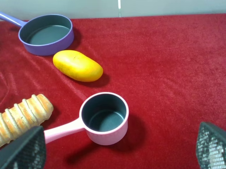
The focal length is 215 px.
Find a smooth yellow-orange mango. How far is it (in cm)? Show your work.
Position in the image: (78, 66)
Opposite edges: (55, 53), (98, 78)
Apparent size = √((98 - 55)² + (78 - 53)²) = 50 px
Physical size ≈ 11.4 cm
Depth = focal length · physical size / apparent size = 215 · 11.4 / 50 = 49.0 cm
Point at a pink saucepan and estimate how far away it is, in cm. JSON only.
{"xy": [104, 118], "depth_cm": 43.1}
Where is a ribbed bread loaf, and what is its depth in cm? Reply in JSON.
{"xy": [23, 118], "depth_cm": 40.4}
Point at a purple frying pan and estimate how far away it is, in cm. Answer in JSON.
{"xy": [46, 34], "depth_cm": 62.0}
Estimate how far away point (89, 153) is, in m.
0.390
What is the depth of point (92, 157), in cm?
38.4
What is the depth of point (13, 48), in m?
0.592
